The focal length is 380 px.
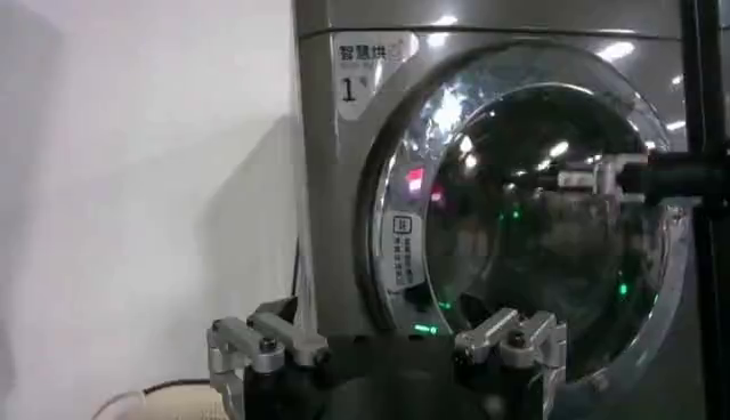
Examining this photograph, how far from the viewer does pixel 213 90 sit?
1.222 m

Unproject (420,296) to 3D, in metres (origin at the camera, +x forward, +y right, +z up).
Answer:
(0.503, 0.072, -0.108)

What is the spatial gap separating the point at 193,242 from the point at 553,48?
1.080 meters

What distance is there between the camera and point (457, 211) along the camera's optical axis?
55.5cm

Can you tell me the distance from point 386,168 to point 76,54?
1.194 meters

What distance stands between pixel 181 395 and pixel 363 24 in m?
0.827

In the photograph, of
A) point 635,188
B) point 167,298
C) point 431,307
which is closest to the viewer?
point 635,188

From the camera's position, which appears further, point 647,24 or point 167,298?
point 167,298

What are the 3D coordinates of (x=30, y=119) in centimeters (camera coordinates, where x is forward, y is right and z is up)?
(110.5, -99.2, 28.2)

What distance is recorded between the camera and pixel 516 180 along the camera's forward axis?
578 mm

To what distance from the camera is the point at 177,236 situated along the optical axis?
1.166 meters

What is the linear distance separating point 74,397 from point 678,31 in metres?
1.663

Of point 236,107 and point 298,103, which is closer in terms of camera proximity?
point 298,103

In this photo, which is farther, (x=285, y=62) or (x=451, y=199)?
(x=285, y=62)

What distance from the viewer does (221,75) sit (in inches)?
48.45

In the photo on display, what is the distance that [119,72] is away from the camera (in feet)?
3.820

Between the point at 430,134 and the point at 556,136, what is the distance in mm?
224

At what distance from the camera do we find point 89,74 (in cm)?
114.6

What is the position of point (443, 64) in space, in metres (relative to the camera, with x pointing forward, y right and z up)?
(0.543, 0.112, 0.217)

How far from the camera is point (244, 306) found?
1196mm

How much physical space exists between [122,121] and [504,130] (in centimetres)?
114.2

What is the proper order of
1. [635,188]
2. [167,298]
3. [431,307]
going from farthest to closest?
[167,298] > [431,307] > [635,188]

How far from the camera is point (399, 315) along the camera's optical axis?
503 mm
